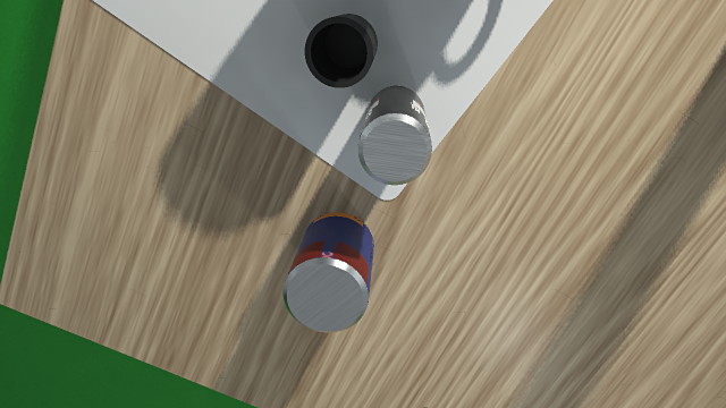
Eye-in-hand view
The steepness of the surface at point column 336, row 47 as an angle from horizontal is 0 degrees.
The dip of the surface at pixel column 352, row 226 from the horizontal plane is 90 degrees.
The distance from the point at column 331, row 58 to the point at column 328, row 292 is 21.1cm.
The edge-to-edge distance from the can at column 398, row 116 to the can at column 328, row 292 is 8.5cm.
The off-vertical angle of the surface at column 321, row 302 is 90 degrees.
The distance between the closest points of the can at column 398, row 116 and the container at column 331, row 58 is 2.4cm.
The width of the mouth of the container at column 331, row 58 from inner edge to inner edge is 4.3cm.
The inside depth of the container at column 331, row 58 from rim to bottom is 8.3cm.
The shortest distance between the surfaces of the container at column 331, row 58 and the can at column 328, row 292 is 13.8cm.
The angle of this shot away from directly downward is 22 degrees.
